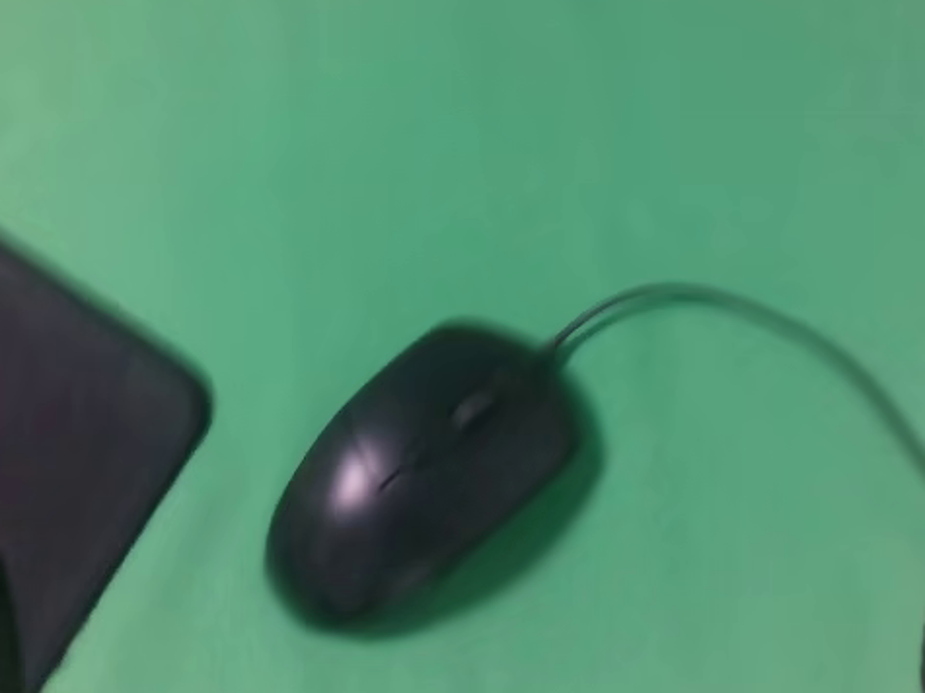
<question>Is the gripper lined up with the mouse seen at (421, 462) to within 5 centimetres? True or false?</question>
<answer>False</answer>
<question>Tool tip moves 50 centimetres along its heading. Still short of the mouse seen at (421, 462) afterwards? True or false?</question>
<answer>False</answer>
